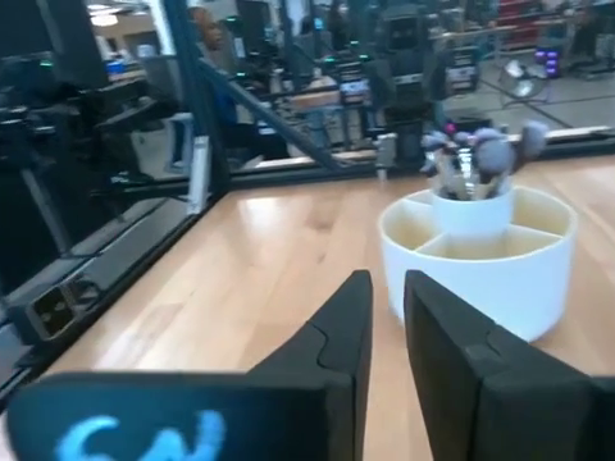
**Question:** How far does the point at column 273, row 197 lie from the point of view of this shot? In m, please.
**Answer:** Roughly 0.674m.

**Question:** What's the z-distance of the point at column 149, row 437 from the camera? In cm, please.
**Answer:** Roughly 3.6cm.

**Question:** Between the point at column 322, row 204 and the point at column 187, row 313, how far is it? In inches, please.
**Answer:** Roughly 10.1in.

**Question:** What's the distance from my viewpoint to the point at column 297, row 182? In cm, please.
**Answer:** Roughly 71.4cm.

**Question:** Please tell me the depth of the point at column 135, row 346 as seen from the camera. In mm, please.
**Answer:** Roughly 399mm.

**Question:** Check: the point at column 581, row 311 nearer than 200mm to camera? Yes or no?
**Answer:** No.

